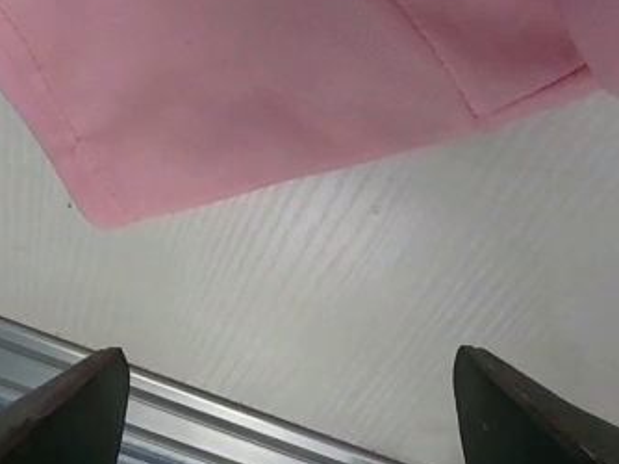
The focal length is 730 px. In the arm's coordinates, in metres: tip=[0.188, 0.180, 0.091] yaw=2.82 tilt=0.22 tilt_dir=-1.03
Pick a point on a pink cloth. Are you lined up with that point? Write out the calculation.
Pink cloth: pixel (215, 8)
Where the gripper would land: (339, 149)
Gap right in the picture ≈ -0.032 m
Gap up in the picture ≈ 0.040 m
Picture right, in the arm's axes = (cos(yaw), sin(yaw)) = (cos(2.82), sin(2.82)) = (-0.949, 0.316)
Picture up, in the arm's axes = (-sin(yaw), cos(yaw)) = (-0.316, -0.949)
Move = gap right × picture right + gap up × picture up = -0.032 × (-0.949, 0.316) + 0.040 × (-0.316, -0.949) = (0.018, -0.048) m
New position = tip + move = (0.188, 0.180) + (0.018, -0.048) = (0.206, 0.132) m
Length of the move = √(0.018² + (-0.048)²) = 0.051 m
Lined up (within 0.02 m)? 0.051 ≥ 0.02, so no
